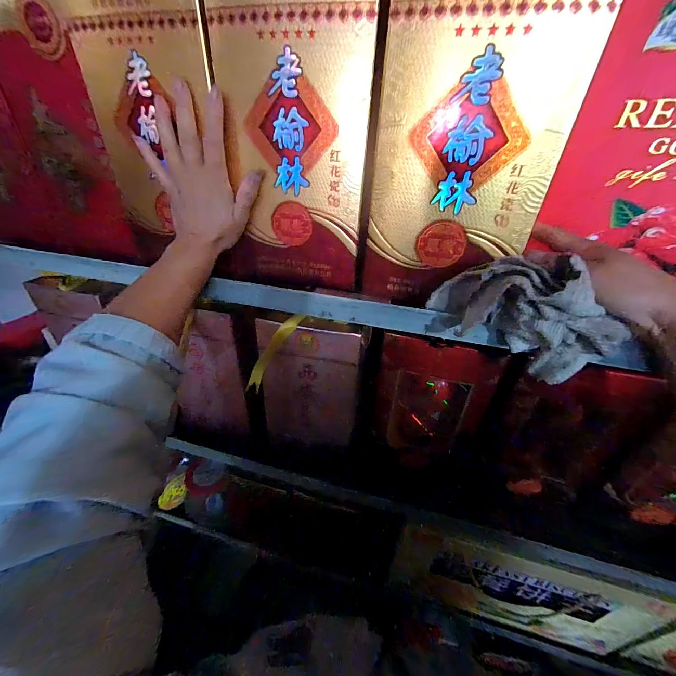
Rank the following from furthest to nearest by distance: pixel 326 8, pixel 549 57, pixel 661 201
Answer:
pixel 661 201 > pixel 326 8 > pixel 549 57

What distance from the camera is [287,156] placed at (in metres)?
0.29

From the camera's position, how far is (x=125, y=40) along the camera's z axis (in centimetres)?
27.1

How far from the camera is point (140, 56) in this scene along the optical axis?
0.28m

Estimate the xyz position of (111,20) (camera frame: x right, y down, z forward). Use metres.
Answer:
(-0.207, -0.291, 0.264)

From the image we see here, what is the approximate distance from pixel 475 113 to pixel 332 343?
0.26 m

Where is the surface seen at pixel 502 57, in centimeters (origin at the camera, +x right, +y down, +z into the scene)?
(11.9, -20.2, 20.9)

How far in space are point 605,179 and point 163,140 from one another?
1.406 feet

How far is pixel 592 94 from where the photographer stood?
0.25 meters

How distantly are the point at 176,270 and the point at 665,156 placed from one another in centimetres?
44.8

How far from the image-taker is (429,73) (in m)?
0.22

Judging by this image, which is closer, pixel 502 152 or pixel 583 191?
pixel 502 152

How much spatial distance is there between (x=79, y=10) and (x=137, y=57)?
0.06 meters

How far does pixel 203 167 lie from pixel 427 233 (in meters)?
0.24

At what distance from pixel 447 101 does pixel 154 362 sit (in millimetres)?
318

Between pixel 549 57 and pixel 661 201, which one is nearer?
pixel 549 57

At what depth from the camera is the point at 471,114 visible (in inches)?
8.99

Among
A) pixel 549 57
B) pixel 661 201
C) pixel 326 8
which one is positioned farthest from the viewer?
pixel 661 201

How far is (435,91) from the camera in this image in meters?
0.23

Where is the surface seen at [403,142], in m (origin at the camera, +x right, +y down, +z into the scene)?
(0.057, -0.170, 0.251)

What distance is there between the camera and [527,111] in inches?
8.64

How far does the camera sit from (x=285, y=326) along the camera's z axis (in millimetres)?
364

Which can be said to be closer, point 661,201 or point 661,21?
point 661,21
